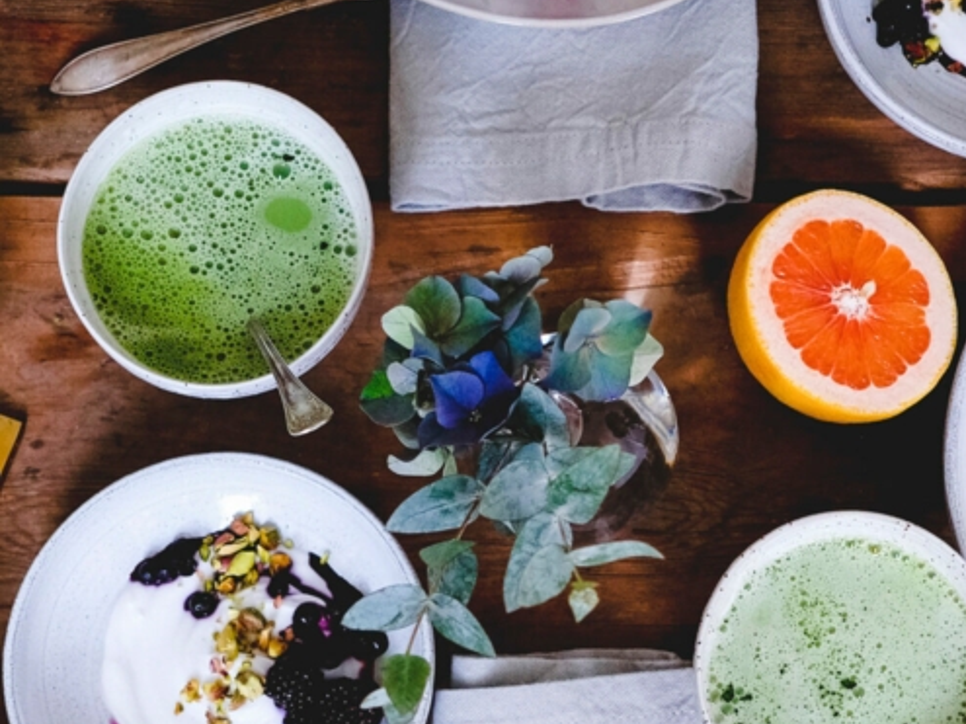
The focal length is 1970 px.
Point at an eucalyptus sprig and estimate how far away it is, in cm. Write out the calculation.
Pixel: (500, 445)
Edge pixels: (406, 723), (543, 246)
Apparent span = sqrt((543 - 406)**2 + (723 - 246)**2) = 496 px
Real span ~ 17.8 cm
Depth = focal length * real span / apparent span = 1970 * 17.8 / 496 = 70.7 cm
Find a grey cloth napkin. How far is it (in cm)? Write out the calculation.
Pixel: (576, 106)
Edge pixels: (389, 121), (756, 94)
Apparent span = sqrt((756 - 389)**2 + (121 - 94)**2) = 368 px
Real span ~ 16.5 cm
Depth = focal length * real span / apparent span = 1970 * 16.5 / 368 = 88.3 cm
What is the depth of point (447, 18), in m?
0.889
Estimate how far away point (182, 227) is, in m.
0.851
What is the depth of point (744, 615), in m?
0.859
